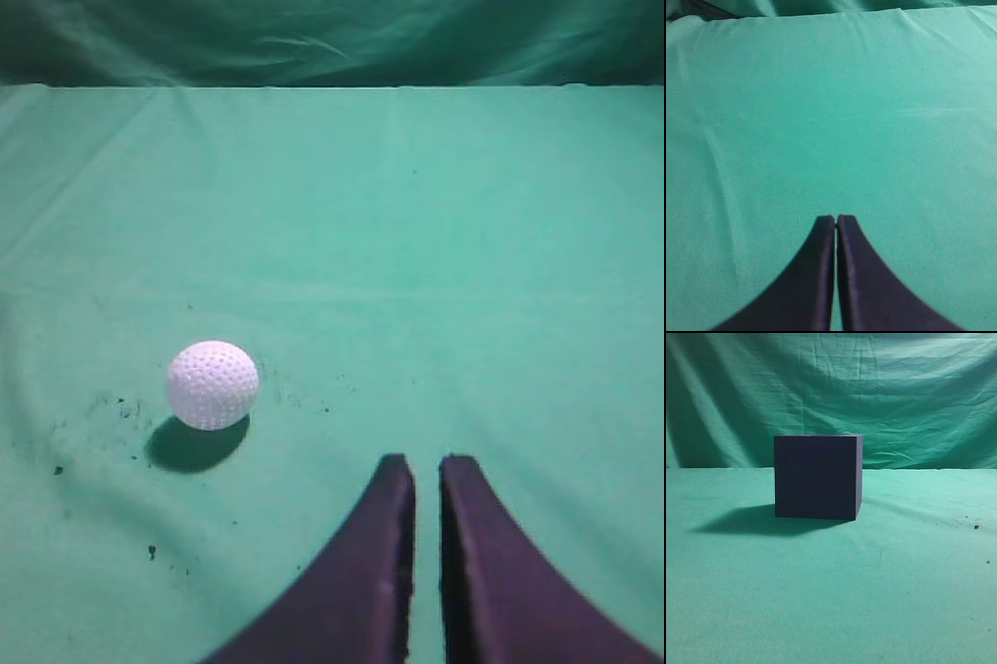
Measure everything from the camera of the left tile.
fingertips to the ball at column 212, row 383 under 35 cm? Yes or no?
yes
